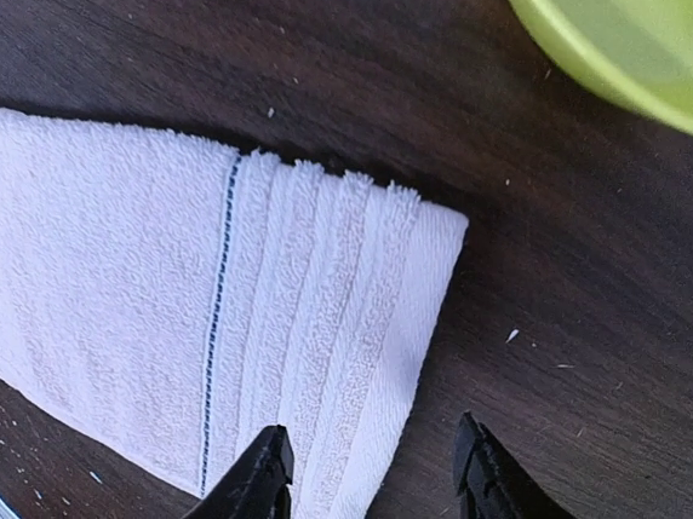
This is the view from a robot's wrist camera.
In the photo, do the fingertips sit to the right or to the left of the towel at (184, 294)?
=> right
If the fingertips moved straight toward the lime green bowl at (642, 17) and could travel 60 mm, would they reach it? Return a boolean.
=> False
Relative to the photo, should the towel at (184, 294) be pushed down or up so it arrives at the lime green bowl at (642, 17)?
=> up
